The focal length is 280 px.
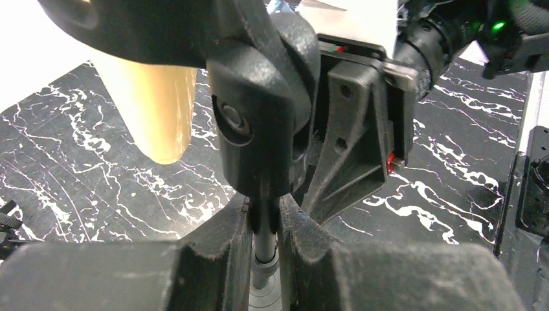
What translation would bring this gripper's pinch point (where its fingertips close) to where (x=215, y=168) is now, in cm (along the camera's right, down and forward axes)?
(-7.2, -0.3, 24.2)

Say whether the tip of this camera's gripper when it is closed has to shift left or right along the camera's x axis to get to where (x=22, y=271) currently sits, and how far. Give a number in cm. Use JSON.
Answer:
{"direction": "left", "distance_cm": 2.5}

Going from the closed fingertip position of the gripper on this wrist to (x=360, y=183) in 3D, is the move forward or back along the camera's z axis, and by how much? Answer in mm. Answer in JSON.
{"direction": "forward", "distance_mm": 53}

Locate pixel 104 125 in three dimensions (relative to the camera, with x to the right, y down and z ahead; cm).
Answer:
(-25.6, -5.1, 43.1)

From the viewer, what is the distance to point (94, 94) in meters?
0.469

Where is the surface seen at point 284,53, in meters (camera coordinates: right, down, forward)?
(0.004, -0.025, 0.067)

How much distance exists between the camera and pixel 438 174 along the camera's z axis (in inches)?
15.50

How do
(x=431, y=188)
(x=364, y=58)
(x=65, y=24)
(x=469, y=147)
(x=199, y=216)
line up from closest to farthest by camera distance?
(x=65, y=24) < (x=364, y=58) < (x=199, y=216) < (x=431, y=188) < (x=469, y=147)

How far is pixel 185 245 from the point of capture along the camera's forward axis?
0.126ft

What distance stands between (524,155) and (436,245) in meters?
0.526

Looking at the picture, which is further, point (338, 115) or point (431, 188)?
point (431, 188)

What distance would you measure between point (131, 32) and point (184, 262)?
5.1 centimetres

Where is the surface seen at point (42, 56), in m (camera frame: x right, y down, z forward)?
(-0.389, -0.175, 0.473)

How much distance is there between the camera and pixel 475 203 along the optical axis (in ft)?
1.213

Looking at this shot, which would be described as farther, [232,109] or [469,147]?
[469,147]

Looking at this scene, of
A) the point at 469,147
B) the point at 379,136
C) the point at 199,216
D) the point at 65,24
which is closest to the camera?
the point at 65,24

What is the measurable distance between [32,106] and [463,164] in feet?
2.221

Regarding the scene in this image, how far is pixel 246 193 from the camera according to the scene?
0.305 feet

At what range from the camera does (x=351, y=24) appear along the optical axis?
150mm

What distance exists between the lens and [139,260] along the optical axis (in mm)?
32

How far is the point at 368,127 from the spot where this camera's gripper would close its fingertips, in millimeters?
70

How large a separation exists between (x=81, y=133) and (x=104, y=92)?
0.090m

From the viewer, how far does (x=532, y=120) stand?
18.03 inches

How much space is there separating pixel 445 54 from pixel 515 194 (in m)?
0.314

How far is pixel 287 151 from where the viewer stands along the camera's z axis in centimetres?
8.1

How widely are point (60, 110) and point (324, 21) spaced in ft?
1.537

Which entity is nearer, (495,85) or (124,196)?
(124,196)
